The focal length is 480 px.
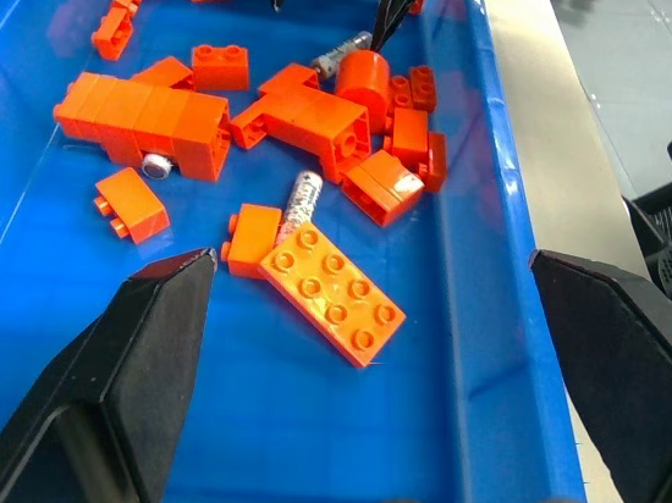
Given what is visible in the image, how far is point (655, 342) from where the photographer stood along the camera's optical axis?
66 millimetres

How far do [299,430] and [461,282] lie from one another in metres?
0.088

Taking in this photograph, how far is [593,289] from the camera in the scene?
0.264 ft

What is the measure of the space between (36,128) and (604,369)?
0.811 ft

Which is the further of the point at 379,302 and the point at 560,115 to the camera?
the point at 560,115

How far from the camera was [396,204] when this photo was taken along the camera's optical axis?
0.224 meters

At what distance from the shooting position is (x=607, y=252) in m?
0.253

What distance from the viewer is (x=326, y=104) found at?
9.35 inches

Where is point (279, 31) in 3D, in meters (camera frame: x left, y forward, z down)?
(0.036, 0.301, -0.139)

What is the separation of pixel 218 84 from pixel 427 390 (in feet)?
0.633

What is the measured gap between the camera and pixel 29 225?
0.212 m

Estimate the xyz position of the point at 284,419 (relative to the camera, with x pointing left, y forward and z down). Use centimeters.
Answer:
(2.0, 18.6, 6.4)

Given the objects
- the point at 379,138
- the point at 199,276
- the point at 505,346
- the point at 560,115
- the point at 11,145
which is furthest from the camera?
the point at 560,115

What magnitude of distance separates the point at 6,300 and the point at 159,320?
0.162 m

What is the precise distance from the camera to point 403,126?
0.251 metres

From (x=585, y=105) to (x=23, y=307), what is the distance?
1.105 feet

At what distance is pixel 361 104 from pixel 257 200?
73 millimetres

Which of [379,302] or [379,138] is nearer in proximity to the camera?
[379,302]

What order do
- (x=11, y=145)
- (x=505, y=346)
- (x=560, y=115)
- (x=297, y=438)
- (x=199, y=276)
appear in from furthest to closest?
(x=560, y=115), (x=11, y=145), (x=297, y=438), (x=505, y=346), (x=199, y=276)

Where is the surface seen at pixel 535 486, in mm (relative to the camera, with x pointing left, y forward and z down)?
(-55, 133, 65)

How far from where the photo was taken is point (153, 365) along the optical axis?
0.070 metres

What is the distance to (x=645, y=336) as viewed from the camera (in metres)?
0.068

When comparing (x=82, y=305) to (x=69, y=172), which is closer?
(x=82, y=305)
